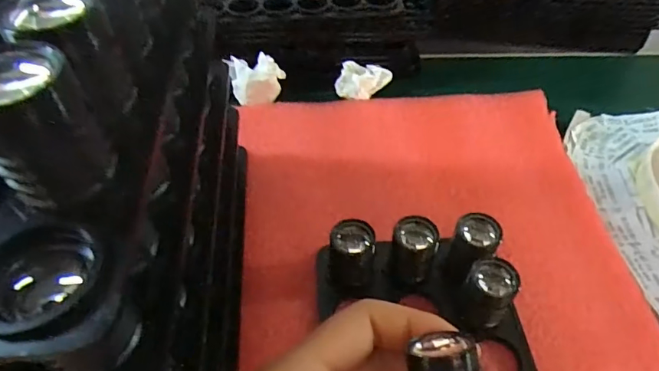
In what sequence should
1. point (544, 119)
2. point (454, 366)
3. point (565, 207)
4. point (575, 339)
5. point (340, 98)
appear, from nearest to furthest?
point (454, 366)
point (575, 339)
point (565, 207)
point (544, 119)
point (340, 98)

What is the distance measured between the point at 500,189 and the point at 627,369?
11.7cm

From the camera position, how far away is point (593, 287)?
0.810 feet

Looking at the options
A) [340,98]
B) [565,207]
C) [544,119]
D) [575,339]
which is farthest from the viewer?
[340,98]

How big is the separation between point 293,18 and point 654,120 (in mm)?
284

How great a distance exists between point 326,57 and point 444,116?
10.4 cm

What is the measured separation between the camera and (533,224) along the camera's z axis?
0.273m

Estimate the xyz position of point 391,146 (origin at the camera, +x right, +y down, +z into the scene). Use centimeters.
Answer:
(4.2, -2.6, 31.3)

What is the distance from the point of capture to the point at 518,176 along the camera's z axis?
0.297 metres

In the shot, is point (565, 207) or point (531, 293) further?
point (565, 207)

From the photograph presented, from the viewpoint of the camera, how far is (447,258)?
0.784 feet

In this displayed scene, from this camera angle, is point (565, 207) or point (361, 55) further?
point (361, 55)

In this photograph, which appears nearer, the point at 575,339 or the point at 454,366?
the point at 454,366

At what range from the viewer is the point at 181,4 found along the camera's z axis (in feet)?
1.096

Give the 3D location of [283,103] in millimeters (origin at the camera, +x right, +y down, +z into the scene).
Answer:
(-35, -62, 350)

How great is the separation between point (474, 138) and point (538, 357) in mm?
150

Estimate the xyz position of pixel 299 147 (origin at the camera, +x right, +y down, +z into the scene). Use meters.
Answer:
(-0.021, -0.026, 0.316)

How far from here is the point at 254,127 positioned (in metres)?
0.333

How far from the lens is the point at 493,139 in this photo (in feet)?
1.037

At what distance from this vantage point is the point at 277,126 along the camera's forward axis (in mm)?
332

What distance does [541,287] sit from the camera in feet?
0.811

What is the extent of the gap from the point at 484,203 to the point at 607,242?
71mm

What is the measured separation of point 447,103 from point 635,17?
0.194m
